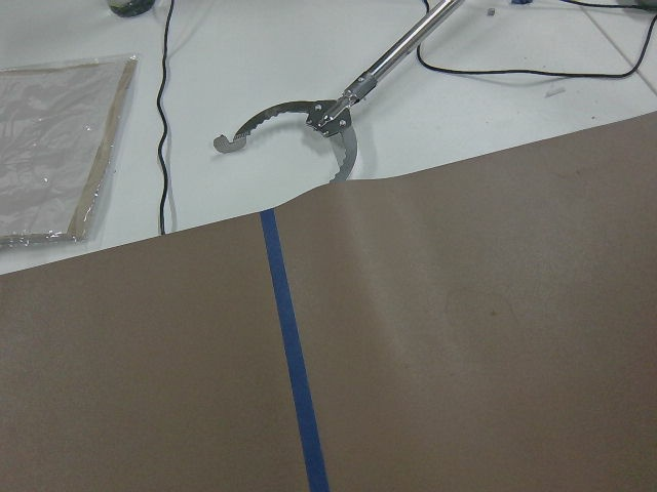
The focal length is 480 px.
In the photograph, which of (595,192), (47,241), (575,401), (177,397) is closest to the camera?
(575,401)

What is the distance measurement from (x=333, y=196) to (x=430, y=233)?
0.240 feet

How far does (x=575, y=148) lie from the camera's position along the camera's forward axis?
0.34 meters

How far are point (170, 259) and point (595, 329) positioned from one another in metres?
0.27

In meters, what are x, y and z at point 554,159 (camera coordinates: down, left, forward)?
(-0.063, -0.160, 0.338)

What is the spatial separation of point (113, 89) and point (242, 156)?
210 millimetres

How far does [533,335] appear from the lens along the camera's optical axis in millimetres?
276

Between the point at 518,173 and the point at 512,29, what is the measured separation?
0.33 metres

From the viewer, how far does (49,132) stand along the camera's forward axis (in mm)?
557

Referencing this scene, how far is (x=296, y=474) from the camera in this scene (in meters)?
0.25

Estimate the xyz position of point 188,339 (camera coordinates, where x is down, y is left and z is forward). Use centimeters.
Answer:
(5.7, 8.8, 30.0)

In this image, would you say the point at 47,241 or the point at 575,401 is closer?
the point at 575,401

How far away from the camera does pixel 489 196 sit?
32.9cm

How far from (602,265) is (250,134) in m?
0.36

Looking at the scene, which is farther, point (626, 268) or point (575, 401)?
point (626, 268)

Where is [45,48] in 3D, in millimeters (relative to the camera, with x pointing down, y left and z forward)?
(-278, 392, 658)

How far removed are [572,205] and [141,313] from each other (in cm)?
29.4

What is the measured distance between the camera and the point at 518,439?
9.80 inches

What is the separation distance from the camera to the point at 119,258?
33.9cm

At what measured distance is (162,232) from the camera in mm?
472

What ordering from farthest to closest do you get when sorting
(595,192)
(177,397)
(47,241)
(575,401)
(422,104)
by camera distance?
(422,104) → (47,241) → (595,192) → (177,397) → (575,401)

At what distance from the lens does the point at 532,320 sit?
11.06 inches

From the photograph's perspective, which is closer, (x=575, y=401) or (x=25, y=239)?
(x=575, y=401)
